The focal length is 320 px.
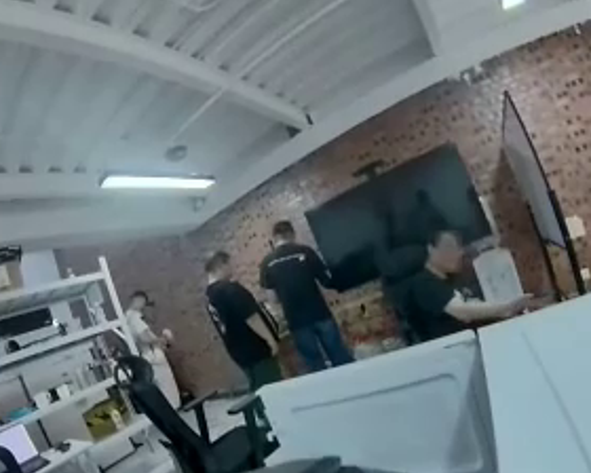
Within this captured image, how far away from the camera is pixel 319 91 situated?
3.279 metres

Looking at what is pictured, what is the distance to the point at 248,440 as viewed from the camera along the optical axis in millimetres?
1456

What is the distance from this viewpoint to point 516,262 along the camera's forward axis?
243.8cm

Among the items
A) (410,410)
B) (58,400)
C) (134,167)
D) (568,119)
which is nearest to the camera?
(410,410)

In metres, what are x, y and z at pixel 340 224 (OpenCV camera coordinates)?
(0.338, -0.092, 2.390)

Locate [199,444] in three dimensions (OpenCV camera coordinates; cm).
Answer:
(-47.2, 93.3, 126.1)

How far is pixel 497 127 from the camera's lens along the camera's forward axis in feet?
8.332

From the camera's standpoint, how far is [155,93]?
2457 mm

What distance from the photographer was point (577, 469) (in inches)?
3.51

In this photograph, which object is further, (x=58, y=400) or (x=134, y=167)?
(x=134, y=167)

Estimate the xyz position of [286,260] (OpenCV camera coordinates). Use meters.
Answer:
(-0.075, 0.184, 2.461)

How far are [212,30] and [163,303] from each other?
12.263 feet

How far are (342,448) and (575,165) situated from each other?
122.86 inches

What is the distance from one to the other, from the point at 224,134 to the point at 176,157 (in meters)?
0.847

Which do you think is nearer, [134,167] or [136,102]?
[136,102]

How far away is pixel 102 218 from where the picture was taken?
10.858 ft

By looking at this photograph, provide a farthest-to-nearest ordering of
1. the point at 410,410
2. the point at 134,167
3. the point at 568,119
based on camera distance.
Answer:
the point at 134,167 → the point at 568,119 → the point at 410,410

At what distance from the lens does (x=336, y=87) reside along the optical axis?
3.294 meters

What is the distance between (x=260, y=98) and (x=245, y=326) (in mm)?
1972

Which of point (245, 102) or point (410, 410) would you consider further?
point (245, 102)

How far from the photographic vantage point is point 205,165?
153.81 inches

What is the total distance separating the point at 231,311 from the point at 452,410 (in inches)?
86.39

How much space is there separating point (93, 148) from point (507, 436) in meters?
3.367
